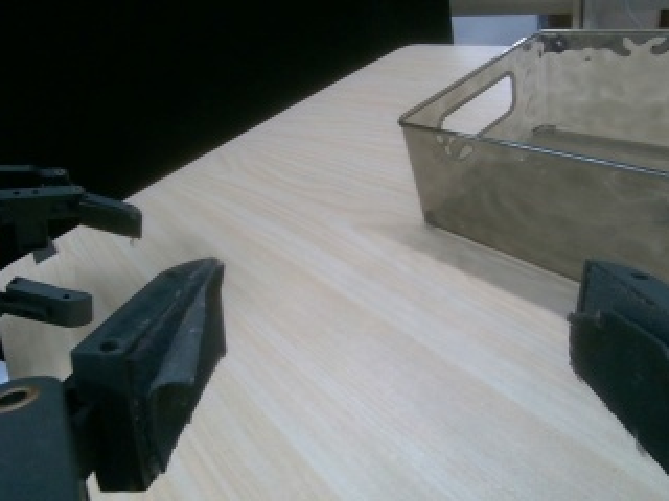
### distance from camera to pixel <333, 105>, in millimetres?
543 millimetres

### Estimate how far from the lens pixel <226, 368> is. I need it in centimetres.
26.4 centimetres

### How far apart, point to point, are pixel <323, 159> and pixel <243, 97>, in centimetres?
76.9 centimetres

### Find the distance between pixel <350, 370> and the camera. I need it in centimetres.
23.7 centimetres

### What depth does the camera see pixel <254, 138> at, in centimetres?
53.3 centimetres

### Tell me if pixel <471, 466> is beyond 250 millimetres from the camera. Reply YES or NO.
NO

